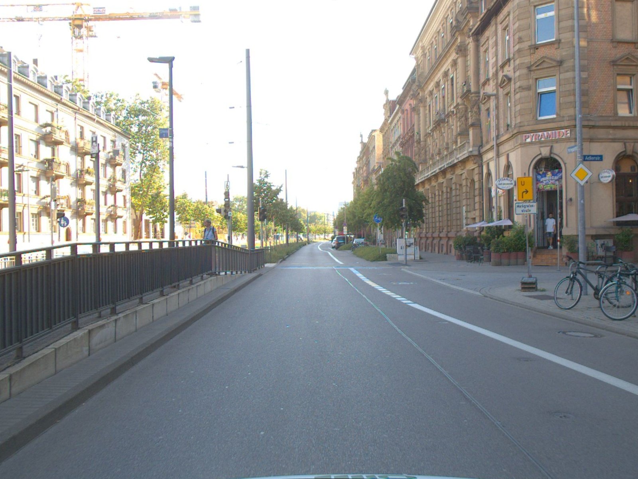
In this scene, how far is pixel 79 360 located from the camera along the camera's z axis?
723cm

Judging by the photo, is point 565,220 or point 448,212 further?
point 448,212

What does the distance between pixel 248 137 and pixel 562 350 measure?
22872 millimetres

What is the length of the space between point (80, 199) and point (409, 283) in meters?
55.5

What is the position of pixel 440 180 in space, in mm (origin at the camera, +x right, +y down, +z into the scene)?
(9873, -4593, 52039)

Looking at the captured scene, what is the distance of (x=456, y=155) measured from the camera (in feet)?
144

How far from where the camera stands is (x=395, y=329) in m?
10.7

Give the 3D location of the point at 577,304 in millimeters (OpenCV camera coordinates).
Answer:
(5609, 1342, 13838)

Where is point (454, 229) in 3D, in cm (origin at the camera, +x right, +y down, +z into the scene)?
(998, -72, 4729)

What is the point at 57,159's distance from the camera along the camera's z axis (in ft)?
201

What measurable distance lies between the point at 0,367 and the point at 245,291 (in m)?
12.1

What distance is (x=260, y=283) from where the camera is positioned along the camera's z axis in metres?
21.1

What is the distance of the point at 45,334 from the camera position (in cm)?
654

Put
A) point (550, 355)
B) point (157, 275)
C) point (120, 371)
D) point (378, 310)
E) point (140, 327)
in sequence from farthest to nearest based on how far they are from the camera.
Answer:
point (378, 310)
point (157, 275)
point (140, 327)
point (550, 355)
point (120, 371)

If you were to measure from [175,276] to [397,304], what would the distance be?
16.6 feet

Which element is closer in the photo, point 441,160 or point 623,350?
point 623,350

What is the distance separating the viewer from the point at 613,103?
30243mm

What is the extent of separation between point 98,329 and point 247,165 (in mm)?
22562

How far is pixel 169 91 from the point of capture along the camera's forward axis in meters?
13.5

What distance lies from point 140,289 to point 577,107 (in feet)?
83.6

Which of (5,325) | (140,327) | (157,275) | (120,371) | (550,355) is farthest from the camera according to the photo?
(157,275)

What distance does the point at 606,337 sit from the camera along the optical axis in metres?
10.2
